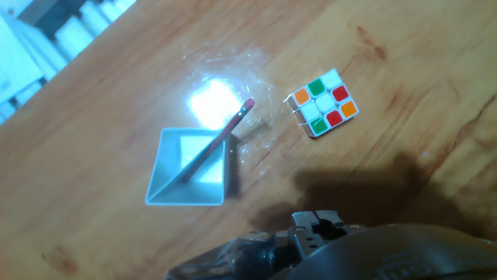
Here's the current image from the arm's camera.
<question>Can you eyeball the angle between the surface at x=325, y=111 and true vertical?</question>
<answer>88°</answer>
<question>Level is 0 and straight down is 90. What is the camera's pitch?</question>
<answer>88°</answer>
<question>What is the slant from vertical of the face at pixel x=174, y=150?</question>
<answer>3°</answer>
